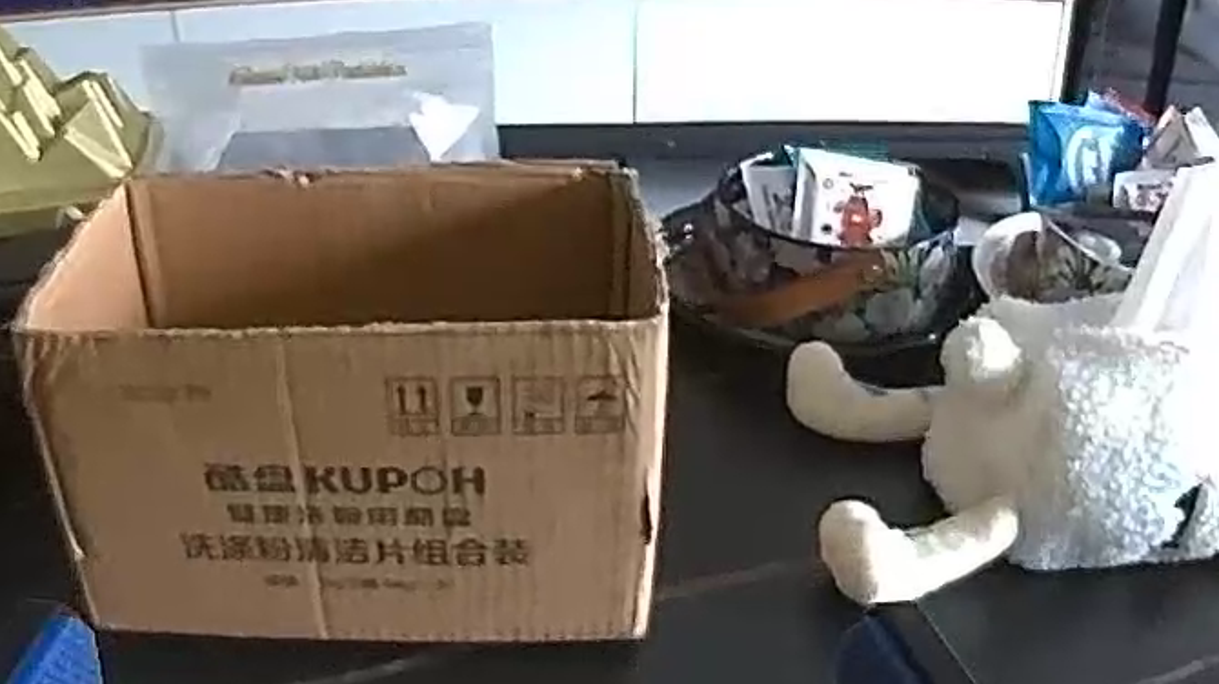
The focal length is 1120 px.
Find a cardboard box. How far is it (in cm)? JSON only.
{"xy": [324, 406], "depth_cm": 38.2}
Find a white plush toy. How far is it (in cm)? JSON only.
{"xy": [1083, 439], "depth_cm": 41.8}
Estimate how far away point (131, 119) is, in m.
0.65
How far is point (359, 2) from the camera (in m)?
1.48
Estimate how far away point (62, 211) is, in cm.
60.9
